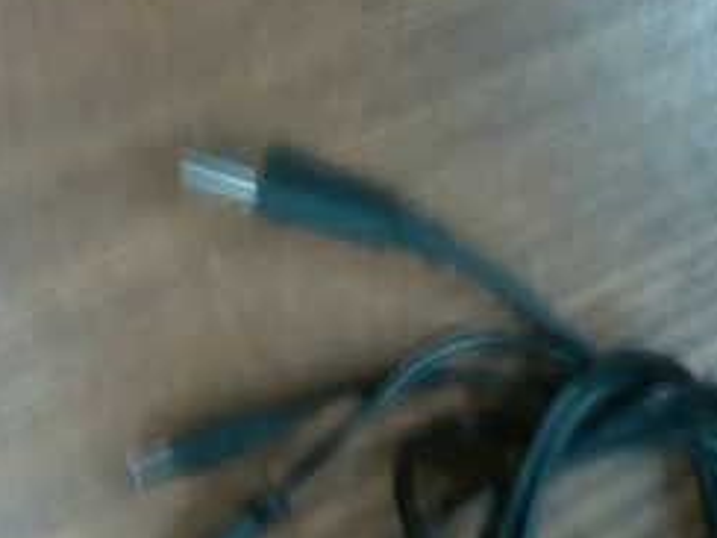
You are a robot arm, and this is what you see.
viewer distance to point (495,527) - 0.17m.
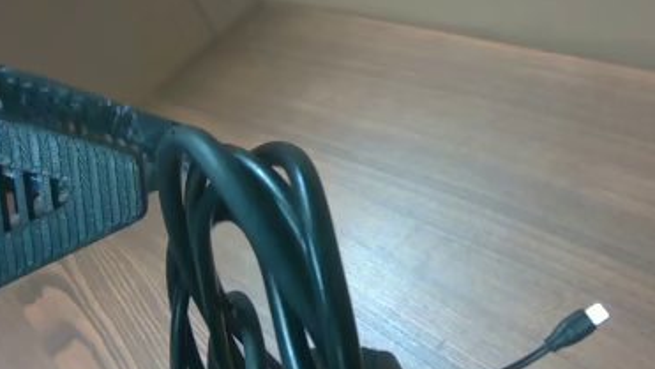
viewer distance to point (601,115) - 0.60m.
